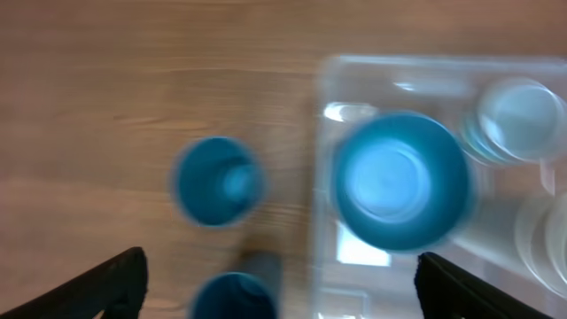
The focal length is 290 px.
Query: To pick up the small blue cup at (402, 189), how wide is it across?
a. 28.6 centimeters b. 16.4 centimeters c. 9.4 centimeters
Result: b
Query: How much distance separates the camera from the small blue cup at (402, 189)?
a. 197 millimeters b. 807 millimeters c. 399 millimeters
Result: c
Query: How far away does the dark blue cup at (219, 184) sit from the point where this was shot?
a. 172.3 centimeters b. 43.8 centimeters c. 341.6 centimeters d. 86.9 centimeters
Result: b
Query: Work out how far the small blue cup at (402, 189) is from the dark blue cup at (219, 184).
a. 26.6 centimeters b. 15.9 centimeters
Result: a
